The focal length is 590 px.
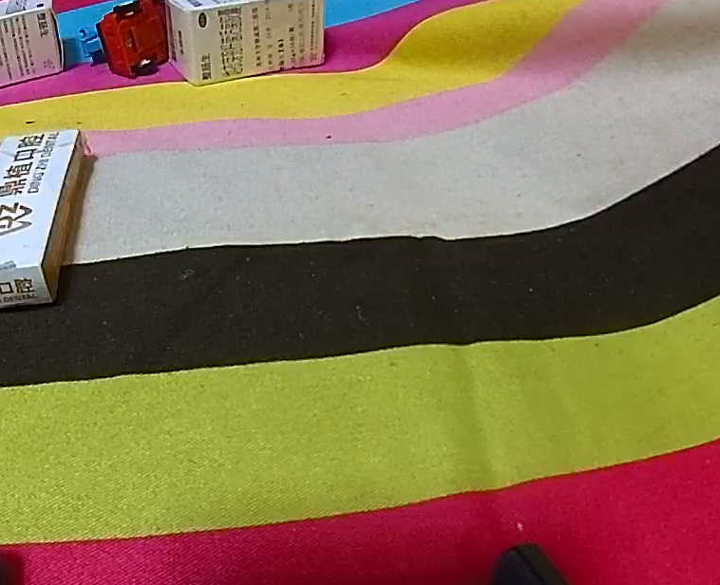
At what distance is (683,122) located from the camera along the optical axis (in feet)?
0.61

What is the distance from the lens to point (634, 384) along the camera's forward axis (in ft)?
0.51

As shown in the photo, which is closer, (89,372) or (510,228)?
(89,372)

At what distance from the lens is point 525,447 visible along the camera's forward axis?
136mm

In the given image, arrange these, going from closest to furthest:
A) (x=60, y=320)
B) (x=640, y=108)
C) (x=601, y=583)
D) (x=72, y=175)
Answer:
(x=601, y=583), (x=60, y=320), (x=72, y=175), (x=640, y=108)

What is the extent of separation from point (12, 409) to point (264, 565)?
7.2cm

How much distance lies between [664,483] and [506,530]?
5.1 centimetres

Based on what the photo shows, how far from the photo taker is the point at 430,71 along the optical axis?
0.26 m

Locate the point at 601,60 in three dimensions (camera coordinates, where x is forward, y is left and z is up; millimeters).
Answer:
(206, -99, 93)

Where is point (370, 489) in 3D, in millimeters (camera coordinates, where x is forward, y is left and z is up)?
(122, -3, -42)

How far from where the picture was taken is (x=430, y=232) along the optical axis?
0.622 feet

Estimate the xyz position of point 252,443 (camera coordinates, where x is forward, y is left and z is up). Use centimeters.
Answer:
(12.6, 2.4, -3.4)

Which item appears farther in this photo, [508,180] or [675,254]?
[508,180]

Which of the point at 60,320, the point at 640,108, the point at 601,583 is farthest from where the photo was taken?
the point at 640,108

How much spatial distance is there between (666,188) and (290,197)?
0.13m

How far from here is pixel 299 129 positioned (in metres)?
0.23

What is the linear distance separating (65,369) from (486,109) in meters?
0.19

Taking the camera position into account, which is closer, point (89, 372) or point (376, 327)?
point (89, 372)

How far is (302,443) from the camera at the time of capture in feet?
0.42

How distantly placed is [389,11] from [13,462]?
0.28 meters

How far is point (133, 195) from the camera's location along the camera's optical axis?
0.608 feet

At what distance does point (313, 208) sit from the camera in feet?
0.62

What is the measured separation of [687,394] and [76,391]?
0.17 m
